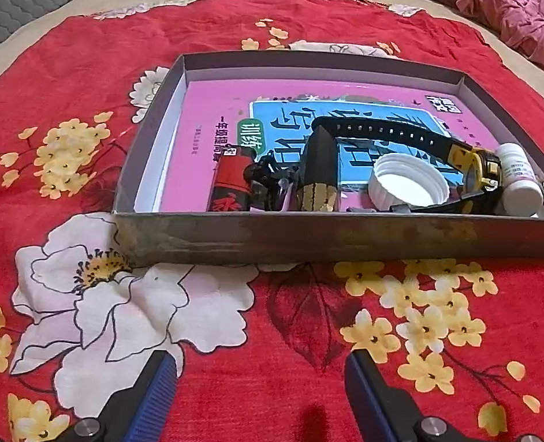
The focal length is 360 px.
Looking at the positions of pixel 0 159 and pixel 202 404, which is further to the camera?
pixel 0 159

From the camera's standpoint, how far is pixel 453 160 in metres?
0.22

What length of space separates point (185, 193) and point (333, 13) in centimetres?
47.7

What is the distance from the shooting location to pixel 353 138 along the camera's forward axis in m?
0.26

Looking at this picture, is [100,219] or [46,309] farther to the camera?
[100,219]

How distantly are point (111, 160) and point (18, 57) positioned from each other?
0.39 meters

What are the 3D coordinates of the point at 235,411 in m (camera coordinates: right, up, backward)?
(-0.015, -0.079, -0.131)

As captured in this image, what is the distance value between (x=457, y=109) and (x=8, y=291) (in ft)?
1.32

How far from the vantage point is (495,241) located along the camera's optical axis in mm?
181

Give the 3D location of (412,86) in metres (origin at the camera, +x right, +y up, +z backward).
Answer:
(0.147, 0.146, -0.337)

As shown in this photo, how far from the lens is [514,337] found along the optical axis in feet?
0.51

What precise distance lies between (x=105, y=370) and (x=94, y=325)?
0.02 meters

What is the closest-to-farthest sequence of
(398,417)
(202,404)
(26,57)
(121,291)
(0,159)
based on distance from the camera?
(398,417), (202,404), (121,291), (0,159), (26,57)

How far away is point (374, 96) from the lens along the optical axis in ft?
1.03

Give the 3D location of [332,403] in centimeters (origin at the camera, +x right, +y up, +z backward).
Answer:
(2.7, -7.8, -13.7)

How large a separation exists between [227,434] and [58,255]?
127 mm

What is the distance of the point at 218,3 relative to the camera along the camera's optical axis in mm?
514

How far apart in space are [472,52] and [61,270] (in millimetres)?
618

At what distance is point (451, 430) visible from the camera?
0.07 metres

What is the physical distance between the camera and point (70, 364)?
133 mm

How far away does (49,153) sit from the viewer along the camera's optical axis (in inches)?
9.61

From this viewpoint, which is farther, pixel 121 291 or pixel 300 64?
pixel 300 64

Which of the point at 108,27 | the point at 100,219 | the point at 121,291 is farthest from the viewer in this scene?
the point at 108,27
